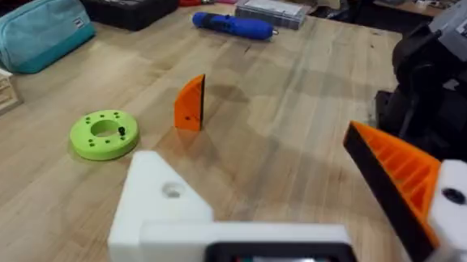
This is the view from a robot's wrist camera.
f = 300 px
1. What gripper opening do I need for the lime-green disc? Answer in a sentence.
To grasp the lime-green disc, the gripper must open about 87 millimeters.
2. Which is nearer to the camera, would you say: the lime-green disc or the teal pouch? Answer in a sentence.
Between the lime-green disc and the teal pouch, the lens is nearest to the lime-green disc.
